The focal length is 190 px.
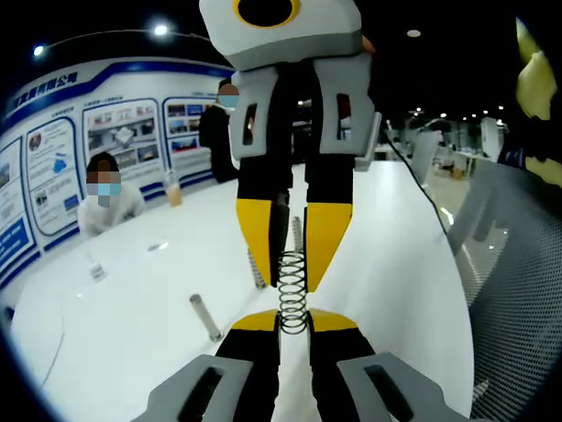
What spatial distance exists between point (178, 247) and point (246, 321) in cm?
37.7

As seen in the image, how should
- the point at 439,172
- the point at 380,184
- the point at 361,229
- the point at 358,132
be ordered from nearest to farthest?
the point at 358,132 → the point at 361,229 → the point at 380,184 → the point at 439,172

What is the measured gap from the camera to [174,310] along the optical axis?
0.668 ft

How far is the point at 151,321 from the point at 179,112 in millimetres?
2451

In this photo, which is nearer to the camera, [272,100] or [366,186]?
[272,100]

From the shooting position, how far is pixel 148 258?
35.5cm

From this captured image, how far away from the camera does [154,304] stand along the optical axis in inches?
8.44

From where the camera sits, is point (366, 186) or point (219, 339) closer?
point (219, 339)

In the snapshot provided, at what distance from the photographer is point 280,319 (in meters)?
0.093

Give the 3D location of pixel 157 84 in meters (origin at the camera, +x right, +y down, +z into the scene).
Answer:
(-1.461, -1.485, 1.573)

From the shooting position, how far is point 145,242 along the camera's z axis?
1.460ft

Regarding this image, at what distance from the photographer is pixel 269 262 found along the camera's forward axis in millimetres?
95

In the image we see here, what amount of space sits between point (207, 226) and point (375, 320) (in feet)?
1.495

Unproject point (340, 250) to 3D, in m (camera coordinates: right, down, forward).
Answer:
(0.094, 0.063, 0.294)

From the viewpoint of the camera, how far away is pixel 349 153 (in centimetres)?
7.9

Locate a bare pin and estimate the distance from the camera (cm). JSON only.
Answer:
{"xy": [204, 316], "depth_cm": 15.0}

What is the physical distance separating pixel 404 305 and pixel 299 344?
12.1 cm

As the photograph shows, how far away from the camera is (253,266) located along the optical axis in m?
0.224
